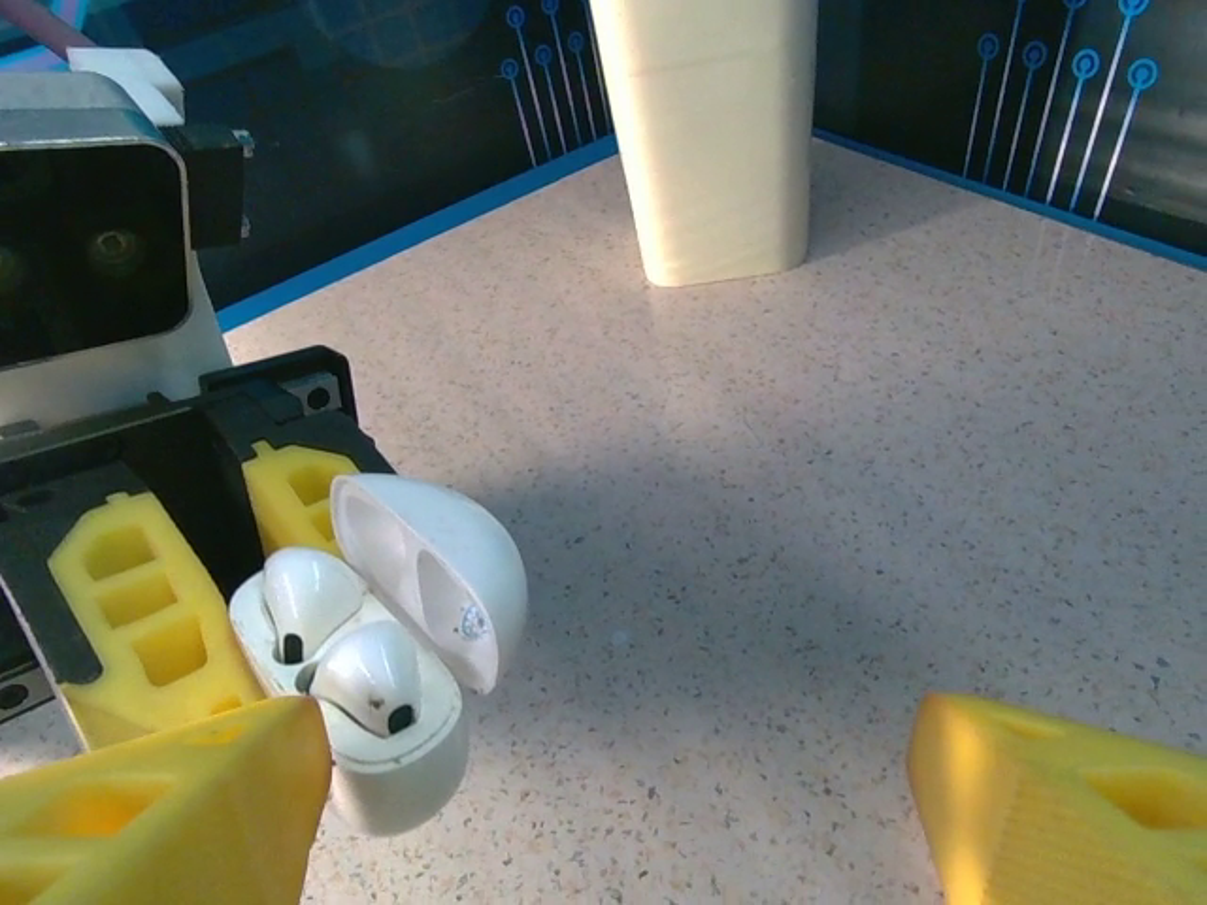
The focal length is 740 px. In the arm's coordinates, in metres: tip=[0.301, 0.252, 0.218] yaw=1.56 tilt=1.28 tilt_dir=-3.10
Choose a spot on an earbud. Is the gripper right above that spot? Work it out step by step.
Earbud: at (312, 589)
Where the gripper would land: below the picture
Error right in the picture ≈ -0.046 m
Error up in the picture ≈ 0.025 m
Picture right, in the arm's axes = (cos(yaw), sin(yaw)) = (cos(1.56), sin(1.56)) = (0.011, 1.000)
Picture up, in the arm's axes = (-sin(yaw), cos(yaw)) = (-1.000, 0.011)
Move = error right × picture right + error up × picture up = -0.046 × (0.011, 1.000) + 0.025 × (-1.000, 0.011) = (-0.026, -0.046) m
Goal = tip + move = (0.301, 0.252) + (-0.026, -0.046) = (0.275, 0.206) m
Length of the move = √((-0.026)² + (-0.046)²) = 0.053 m
Lined up (within 0.02 m)? 0.053 ≥ 0.02, so no
